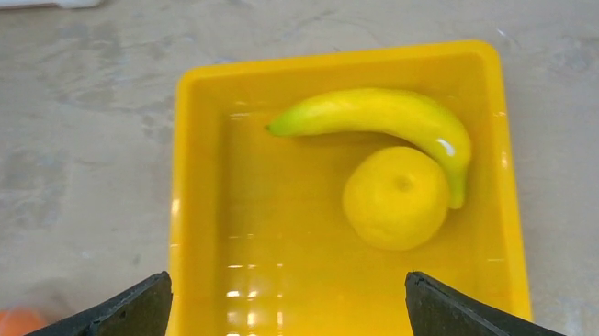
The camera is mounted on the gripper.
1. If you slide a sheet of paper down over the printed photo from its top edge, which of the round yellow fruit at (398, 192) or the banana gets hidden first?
The banana.
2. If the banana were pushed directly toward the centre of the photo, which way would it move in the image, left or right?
Left.
